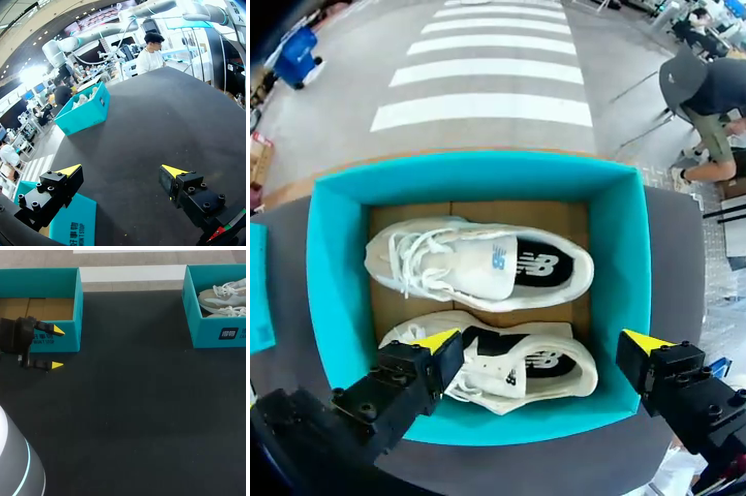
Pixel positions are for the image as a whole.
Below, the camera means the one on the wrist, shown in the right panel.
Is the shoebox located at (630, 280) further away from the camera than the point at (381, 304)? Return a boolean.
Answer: False
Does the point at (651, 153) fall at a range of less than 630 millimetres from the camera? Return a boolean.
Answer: False
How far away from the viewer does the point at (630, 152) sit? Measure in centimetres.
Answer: 117.4 centimetres.
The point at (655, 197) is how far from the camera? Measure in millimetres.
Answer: 333 millimetres.
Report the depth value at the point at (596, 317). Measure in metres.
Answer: 0.287 metres.
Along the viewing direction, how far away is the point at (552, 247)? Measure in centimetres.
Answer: 26.0 centimetres.
